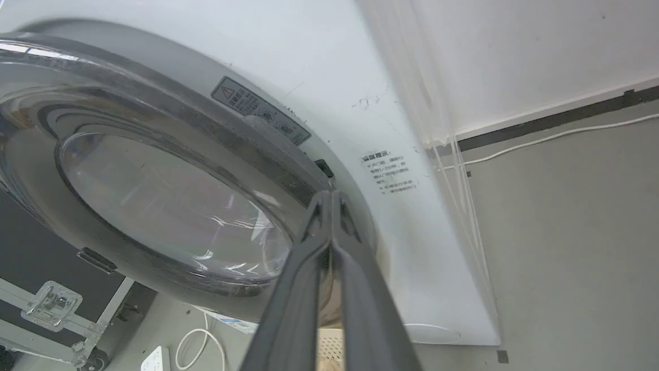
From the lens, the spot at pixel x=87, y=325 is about 88cm away.
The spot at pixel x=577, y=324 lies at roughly 46cm from the camera.
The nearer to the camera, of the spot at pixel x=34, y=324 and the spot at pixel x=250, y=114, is the spot at pixel x=250, y=114.
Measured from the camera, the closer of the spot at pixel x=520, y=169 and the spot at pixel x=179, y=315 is the spot at pixel x=520, y=169.
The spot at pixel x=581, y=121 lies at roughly 68cm from the camera.
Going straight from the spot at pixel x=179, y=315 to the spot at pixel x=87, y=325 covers 29cm.
